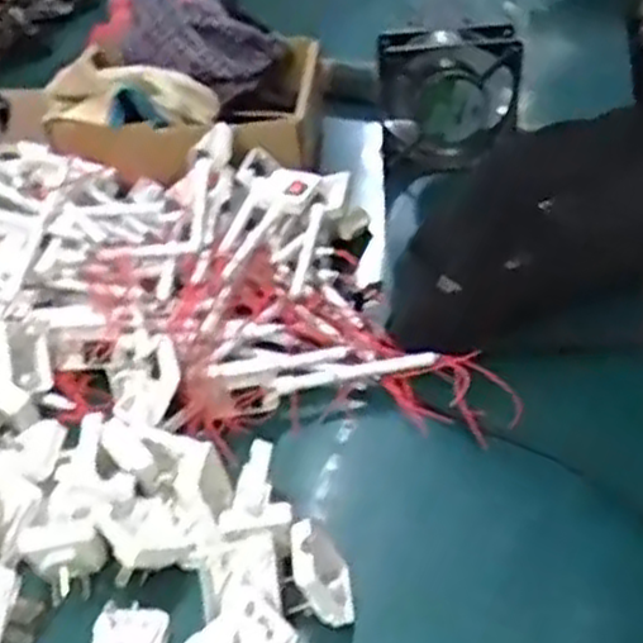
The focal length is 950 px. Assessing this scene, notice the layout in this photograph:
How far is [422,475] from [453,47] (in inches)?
15.87

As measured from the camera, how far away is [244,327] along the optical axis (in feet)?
2.110

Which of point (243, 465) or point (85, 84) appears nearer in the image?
point (243, 465)

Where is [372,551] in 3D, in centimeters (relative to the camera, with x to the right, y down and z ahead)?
(2.9, 12.8, 53.8)

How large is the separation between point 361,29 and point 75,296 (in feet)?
2.937

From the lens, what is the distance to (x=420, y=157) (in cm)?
85.8

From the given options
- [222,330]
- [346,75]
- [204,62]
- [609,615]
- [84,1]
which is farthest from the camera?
[84,1]

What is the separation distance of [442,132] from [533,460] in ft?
1.248

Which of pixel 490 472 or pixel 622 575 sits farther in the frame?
pixel 490 472

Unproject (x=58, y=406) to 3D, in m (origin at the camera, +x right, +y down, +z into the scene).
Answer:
(-0.174, 0.057, 0.639)

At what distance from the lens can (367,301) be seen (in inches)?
28.38

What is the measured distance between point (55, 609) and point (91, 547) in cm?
3.6

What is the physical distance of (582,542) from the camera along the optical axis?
518 mm

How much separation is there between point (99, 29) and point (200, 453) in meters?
0.696

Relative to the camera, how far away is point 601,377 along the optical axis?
0.652 metres

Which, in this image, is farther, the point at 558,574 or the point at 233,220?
the point at 233,220

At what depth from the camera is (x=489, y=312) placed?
25.25 inches

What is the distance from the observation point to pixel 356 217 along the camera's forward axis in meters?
0.778

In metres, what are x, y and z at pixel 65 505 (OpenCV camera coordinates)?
(-0.143, 0.103, 0.540)

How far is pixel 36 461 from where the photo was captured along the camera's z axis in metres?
0.565

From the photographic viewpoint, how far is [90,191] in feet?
2.527

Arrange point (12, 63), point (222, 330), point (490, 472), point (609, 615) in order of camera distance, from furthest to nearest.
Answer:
point (12, 63), point (222, 330), point (490, 472), point (609, 615)

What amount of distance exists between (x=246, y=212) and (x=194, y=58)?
17.8 cm
